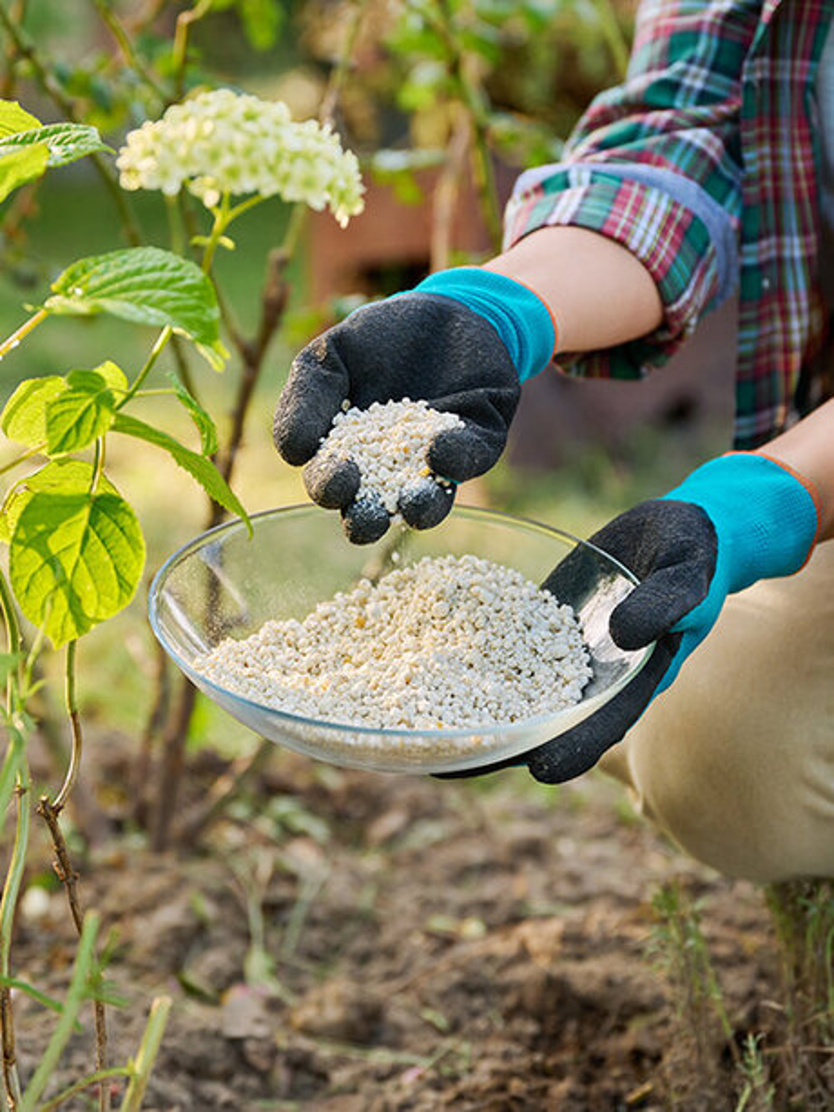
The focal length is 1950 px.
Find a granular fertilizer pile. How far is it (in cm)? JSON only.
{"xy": [417, 650], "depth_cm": 104.4}
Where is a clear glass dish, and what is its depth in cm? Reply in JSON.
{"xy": [330, 566], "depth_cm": 114.8}
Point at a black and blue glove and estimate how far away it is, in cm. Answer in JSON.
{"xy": [686, 583], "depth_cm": 103.1}
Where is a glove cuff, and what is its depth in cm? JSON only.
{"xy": [755, 516], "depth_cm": 110.1}
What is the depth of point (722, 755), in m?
1.184
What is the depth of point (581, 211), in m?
1.213
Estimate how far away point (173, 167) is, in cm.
89.5
